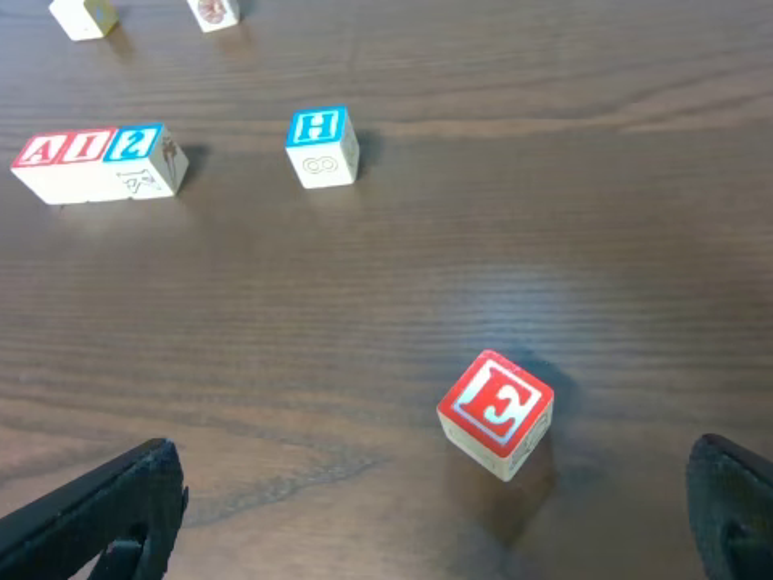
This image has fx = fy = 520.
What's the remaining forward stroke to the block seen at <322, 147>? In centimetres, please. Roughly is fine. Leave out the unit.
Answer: 20
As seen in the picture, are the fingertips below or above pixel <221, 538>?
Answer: above
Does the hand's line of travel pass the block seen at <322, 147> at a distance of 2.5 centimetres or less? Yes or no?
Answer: no
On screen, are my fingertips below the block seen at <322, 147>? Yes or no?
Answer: yes
